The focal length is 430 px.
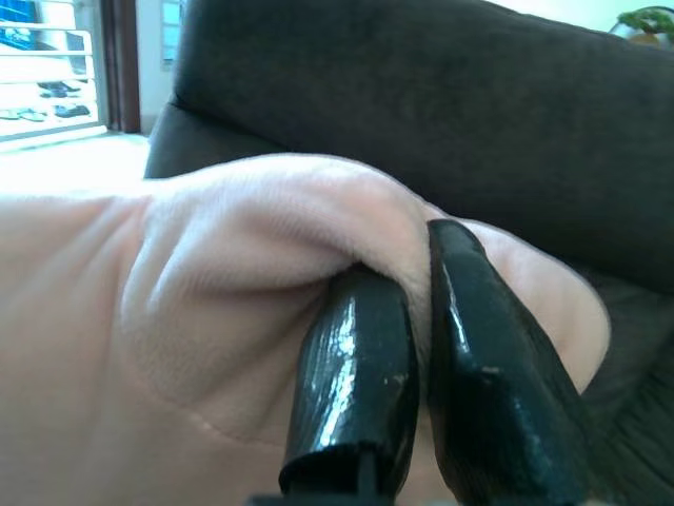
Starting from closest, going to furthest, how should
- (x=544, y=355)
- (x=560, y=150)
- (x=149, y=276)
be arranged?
(x=544, y=355) < (x=149, y=276) < (x=560, y=150)

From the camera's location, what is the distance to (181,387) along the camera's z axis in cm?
7.7

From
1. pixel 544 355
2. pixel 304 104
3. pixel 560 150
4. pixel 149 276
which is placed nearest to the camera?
pixel 544 355

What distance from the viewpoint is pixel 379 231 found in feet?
0.232

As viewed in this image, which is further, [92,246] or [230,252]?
[92,246]

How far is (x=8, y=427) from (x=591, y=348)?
5.02 inches

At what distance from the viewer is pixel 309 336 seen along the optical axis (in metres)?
0.063

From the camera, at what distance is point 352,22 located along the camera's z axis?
432mm

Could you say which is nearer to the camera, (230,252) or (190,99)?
(230,252)

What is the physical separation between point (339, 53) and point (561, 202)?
0.267m

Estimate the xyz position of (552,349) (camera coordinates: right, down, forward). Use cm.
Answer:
(3.2, 1.6, 6.2)

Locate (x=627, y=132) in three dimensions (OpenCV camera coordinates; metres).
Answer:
(0.258, -0.098, 0.373)

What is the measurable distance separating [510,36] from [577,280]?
1.204ft

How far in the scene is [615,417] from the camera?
44.7 cm

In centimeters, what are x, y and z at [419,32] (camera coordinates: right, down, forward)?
(8.2, -20.7, 41.4)

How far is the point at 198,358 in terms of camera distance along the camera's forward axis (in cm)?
7.6

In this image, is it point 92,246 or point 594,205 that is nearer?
point 92,246

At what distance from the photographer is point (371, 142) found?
446mm

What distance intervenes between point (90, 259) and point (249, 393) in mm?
51

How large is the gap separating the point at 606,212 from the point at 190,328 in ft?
1.403

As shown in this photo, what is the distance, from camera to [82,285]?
0.093 meters

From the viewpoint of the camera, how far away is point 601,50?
38.4 centimetres
